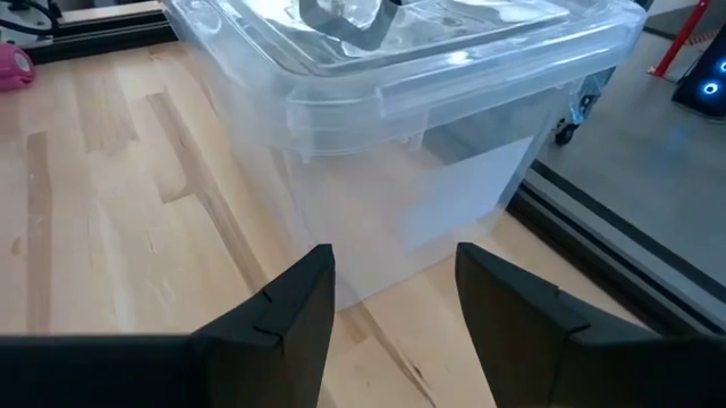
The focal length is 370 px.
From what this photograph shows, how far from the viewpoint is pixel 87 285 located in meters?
0.24

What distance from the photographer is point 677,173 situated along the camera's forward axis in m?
1.62

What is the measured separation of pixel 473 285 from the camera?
0.09m

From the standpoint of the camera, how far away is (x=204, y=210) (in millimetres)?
290

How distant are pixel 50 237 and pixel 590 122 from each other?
219.9cm

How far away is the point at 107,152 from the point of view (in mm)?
336

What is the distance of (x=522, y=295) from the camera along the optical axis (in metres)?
0.07

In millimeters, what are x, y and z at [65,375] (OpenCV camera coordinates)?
(-28, 16, 35)

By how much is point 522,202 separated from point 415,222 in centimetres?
12.7

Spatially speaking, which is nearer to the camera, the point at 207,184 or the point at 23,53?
the point at 207,184

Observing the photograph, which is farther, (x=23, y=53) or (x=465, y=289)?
(x=23, y=53)

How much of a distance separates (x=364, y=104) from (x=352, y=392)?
0.16 metres

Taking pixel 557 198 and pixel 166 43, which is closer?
pixel 557 198

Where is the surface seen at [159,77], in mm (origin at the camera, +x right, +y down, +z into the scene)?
(-245, -151, 442)

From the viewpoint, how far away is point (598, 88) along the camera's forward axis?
1.45 m

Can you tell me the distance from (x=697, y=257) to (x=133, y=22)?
1752 millimetres

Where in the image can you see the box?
(431, 170)

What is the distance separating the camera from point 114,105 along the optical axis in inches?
15.47
